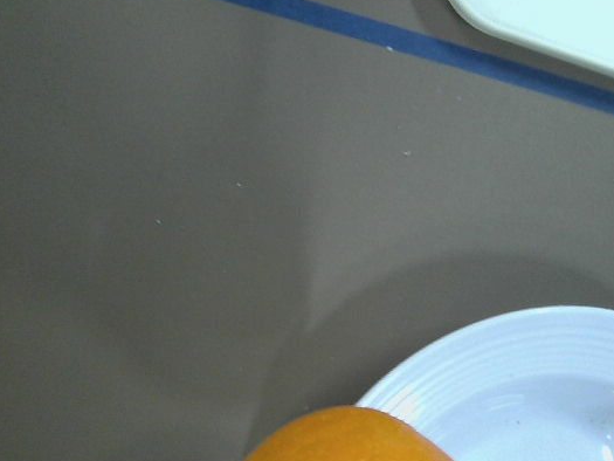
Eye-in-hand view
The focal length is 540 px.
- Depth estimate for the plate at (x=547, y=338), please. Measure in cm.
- 21cm
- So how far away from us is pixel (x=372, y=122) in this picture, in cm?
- 24cm
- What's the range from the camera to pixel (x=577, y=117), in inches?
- 10in
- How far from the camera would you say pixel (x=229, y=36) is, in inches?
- 9in
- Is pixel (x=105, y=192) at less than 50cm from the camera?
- yes
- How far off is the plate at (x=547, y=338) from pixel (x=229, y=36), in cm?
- 18cm
